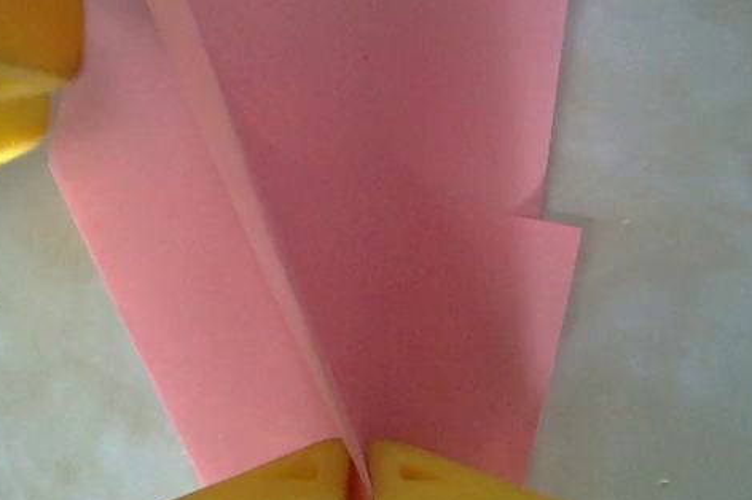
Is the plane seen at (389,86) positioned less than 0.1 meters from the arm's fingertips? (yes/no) Yes.
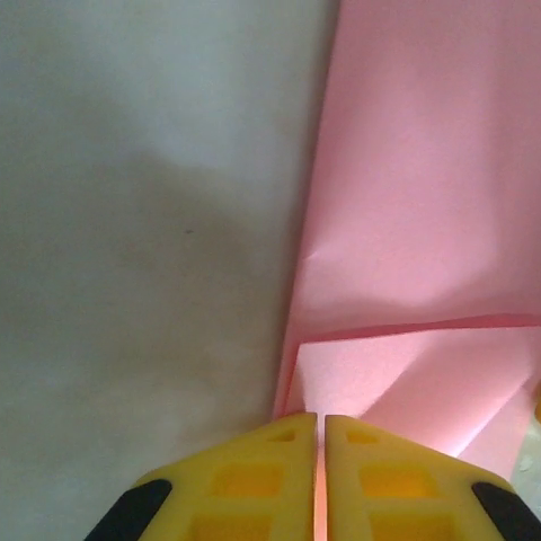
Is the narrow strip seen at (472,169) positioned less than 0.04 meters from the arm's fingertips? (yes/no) No.
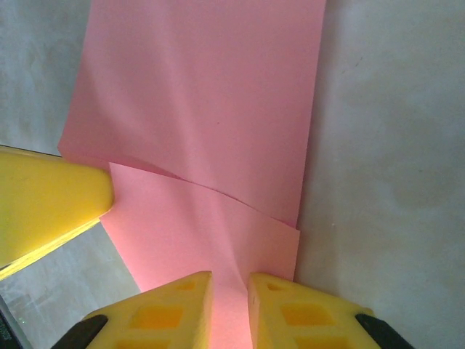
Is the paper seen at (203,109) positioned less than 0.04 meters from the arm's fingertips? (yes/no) No.
